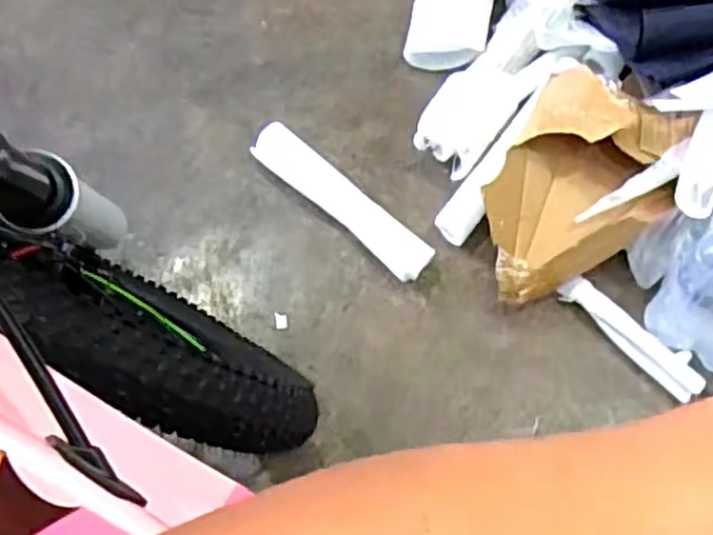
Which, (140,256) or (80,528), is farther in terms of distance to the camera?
(140,256)

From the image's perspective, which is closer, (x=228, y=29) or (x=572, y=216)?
(x=572, y=216)

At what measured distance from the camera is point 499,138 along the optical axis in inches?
34.30

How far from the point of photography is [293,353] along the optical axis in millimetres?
809

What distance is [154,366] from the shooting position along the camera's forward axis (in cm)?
42.6

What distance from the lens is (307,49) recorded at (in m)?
1.026

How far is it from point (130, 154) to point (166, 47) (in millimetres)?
179

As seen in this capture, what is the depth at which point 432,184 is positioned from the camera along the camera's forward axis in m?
0.916

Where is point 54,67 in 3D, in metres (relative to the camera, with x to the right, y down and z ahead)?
(-0.409, -0.271, 1.025)

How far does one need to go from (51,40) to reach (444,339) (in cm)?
68.7

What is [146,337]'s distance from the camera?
1.394ft

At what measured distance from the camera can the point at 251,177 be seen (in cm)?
91.8

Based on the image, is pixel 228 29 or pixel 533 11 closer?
pixel 533 11

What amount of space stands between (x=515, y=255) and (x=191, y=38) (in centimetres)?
55.1

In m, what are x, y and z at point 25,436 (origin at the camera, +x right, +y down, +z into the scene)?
(-0.084, 0.043, 0.192)

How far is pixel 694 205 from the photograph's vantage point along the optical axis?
74.8cm

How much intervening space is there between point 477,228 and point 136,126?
45.7 cm

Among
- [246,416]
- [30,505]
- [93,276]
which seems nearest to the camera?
[30,505]

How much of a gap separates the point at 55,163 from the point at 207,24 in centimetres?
71.7

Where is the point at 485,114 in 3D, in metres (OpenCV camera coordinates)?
(0.154, -0.183, 0.896)

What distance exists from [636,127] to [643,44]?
0.302ft

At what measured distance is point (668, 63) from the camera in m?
0.828

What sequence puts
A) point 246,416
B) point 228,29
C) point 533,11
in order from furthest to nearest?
1. point 228,29
2. point 533,11
3. point 246,416
